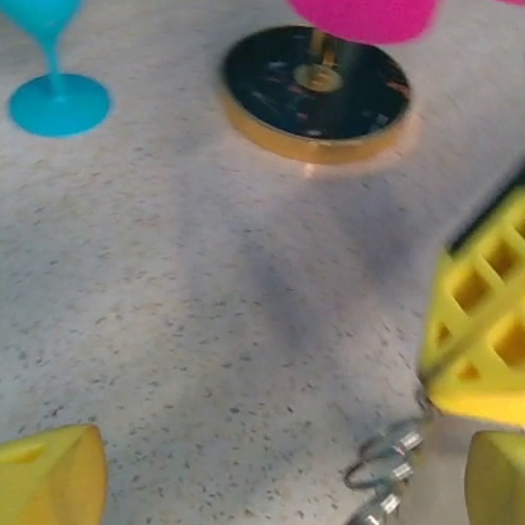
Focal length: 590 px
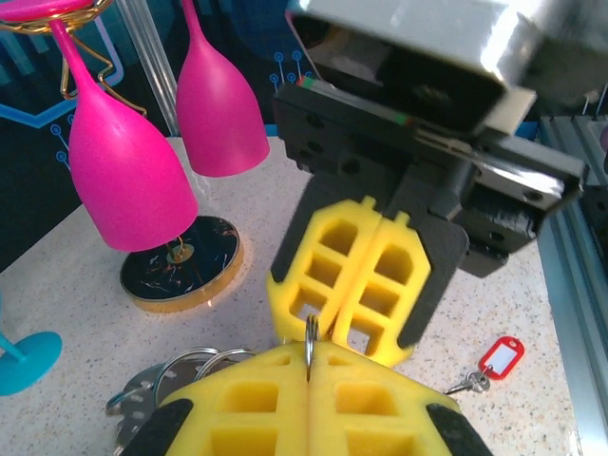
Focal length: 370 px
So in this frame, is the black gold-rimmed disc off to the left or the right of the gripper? left
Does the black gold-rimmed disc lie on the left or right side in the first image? right
